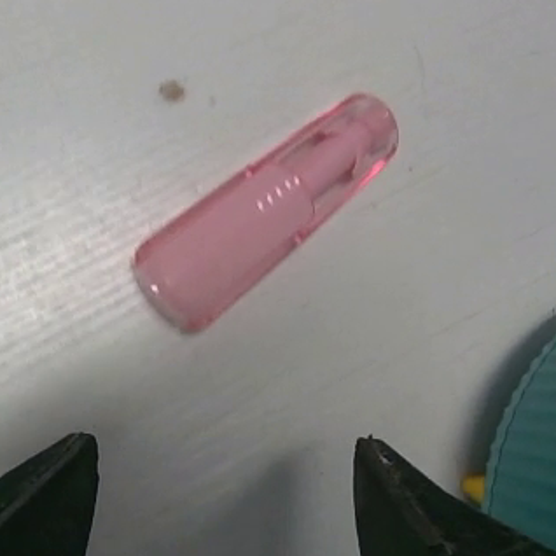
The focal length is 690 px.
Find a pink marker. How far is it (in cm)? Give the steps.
Position in the image: (222, 243)
Edges: (152, 304), (383, 104)
Size in the image = √((383 − 152)² + (304 − 104)²) = 306 px
Actual size ≈ 8.7 cm
Distance from the camera = focal length × actual size / size in the image = 690 × 8.7 / 306 = 19.6 cm
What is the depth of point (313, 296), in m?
0.20
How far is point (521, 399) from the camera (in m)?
0.18
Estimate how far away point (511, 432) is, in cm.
18.2
